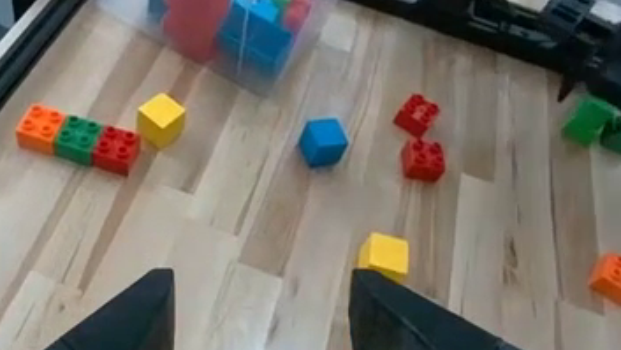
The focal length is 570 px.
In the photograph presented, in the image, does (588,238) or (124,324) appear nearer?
(124,324)

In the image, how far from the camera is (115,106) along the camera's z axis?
19.70 inches

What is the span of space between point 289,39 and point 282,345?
255mm

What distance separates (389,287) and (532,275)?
0.461 meters

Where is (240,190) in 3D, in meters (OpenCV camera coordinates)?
(-0.061, 0.014, 0.485)

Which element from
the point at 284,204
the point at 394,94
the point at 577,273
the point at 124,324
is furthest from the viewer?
the point at 394,94

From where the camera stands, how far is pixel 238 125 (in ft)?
1.732

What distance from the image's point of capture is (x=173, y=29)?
53.9 centimetres

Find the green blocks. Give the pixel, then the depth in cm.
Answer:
(599, 125), 63.1 cm

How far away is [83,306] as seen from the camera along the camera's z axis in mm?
385

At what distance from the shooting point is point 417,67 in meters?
0.648

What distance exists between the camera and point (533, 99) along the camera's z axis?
666 mm

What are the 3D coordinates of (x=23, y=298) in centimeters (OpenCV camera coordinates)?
(-20.4, 8.8, 37.5)

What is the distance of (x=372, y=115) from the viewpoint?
0.584 m

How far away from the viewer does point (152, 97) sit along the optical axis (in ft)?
1.701

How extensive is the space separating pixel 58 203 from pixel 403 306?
39.9cm

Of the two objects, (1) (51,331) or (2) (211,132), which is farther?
(2) (211,132)

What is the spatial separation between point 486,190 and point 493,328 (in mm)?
139
